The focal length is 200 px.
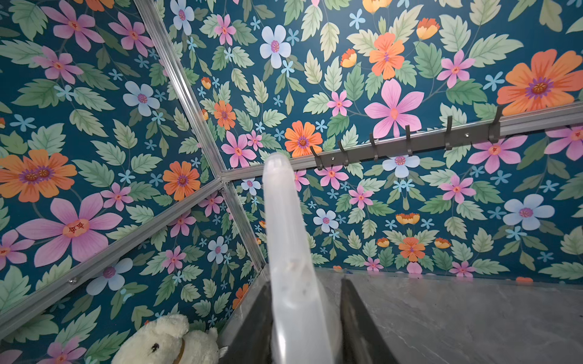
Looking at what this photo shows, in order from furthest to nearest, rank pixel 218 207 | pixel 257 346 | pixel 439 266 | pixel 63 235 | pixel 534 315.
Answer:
pixel 218 207, pixel 439 266, pixel 534 315, pixel 63 235, pixel 257 346

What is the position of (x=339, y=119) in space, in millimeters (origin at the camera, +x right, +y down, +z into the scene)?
(102, -142, 536)

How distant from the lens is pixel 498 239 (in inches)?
20.12

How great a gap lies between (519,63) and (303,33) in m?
0.424

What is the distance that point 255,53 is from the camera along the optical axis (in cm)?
54.5

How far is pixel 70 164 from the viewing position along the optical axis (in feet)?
1.403

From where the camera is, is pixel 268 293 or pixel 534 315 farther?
pixel 534 315

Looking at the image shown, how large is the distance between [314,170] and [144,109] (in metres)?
0.505

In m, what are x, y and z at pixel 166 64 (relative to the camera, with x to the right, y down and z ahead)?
(-0.409, -0.323, 0.622)

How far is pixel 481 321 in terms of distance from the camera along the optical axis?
0.460 m

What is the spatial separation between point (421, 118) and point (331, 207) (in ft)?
1.110

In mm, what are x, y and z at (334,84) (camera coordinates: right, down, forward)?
(82, -215, 504)

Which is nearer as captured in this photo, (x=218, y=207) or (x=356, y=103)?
(x=356, y=103)

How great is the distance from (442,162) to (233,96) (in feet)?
1.946

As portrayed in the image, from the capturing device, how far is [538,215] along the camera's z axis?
459mm

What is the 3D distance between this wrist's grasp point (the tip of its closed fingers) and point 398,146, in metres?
0.482

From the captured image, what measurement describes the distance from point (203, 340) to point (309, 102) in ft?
2.139

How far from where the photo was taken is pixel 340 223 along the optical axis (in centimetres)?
67.4

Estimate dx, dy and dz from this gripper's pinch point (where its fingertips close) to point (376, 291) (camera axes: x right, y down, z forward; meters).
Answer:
(0.220, 0.258, 0.499)

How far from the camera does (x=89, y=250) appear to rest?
17.31 inches

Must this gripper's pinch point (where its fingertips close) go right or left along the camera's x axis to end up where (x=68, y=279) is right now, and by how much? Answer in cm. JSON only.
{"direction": "left", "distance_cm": 45.0}

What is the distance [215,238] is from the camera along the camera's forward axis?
741mm

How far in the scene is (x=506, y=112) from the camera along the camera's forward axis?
0.403 metres

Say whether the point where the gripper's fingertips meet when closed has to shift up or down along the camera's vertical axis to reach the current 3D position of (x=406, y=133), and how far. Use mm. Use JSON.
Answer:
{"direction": "up", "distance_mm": 145}

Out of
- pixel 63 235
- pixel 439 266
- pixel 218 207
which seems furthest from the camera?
pixel 218 207

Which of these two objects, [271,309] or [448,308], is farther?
[448,308]

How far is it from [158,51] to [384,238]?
86.4 centimetres
